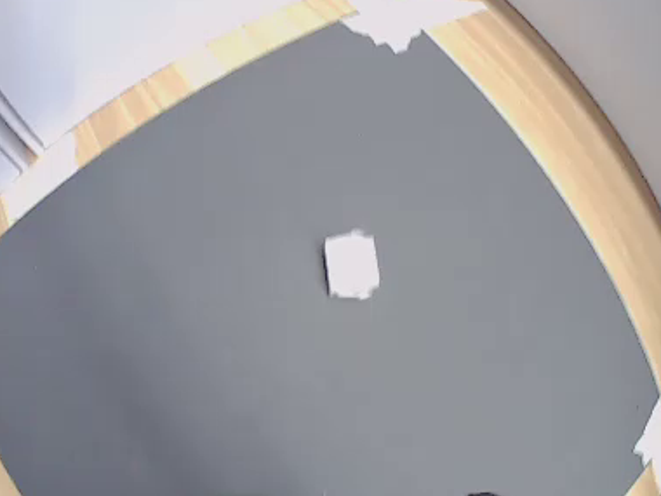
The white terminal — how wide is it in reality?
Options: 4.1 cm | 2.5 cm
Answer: 2.5 cm
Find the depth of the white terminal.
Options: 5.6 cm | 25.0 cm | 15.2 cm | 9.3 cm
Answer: 25.0 cm
